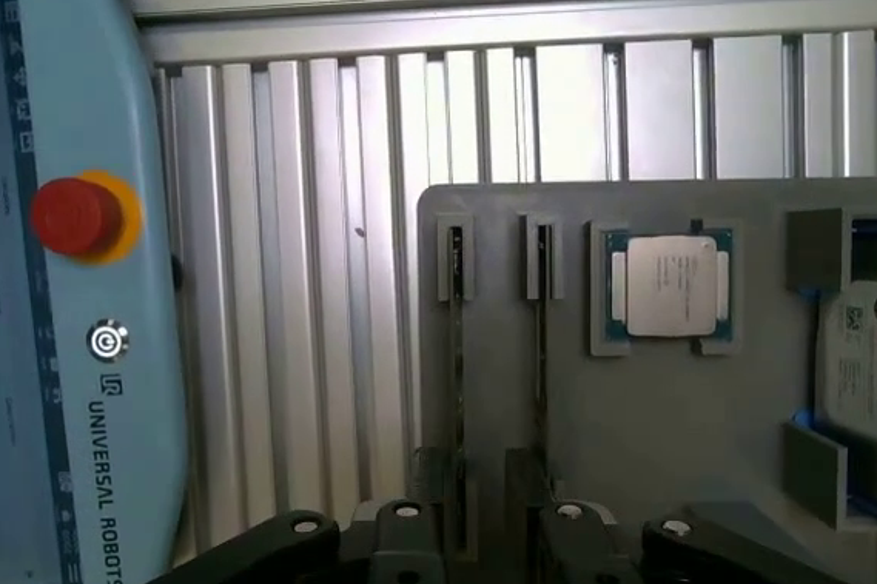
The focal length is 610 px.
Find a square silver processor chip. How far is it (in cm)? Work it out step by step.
Pixel: (672, 290)
Edges: (666, 235), (672, 335)
Apparent size = sqrt((672 - 666)**2 + (335 - 235)**2) = 100 px
True size ~ 4.2 cm
Distance = focal length * true size / apparent size = 610 * 4.2 / 100 = 25.6 cm
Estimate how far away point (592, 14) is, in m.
0.270
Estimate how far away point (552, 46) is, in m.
0.271
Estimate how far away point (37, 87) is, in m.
0.235
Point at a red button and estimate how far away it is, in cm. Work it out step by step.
Pixel: (77, 219)
Edges: (77, 179), (77, 255)
Apparent size = 255 - 179 = 76 px
True size ~ 2.7 cm
Distance = focal length * true size / apparent size = 610 * 2.7 / 76 = 21.7 cm
